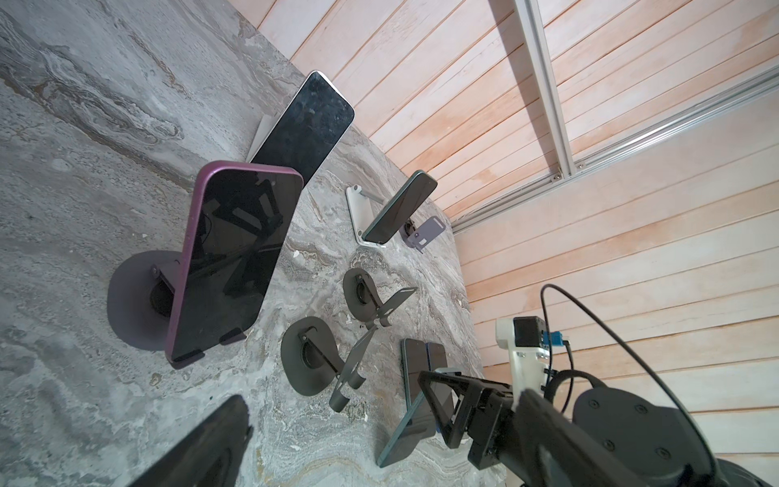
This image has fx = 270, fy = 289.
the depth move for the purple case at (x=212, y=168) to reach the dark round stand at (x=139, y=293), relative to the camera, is farther
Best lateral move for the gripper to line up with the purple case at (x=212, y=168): left.
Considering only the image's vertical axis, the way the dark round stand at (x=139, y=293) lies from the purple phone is down.
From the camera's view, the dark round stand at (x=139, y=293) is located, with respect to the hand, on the left.
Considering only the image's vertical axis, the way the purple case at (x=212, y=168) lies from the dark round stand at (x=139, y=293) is up.
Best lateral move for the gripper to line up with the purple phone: left.
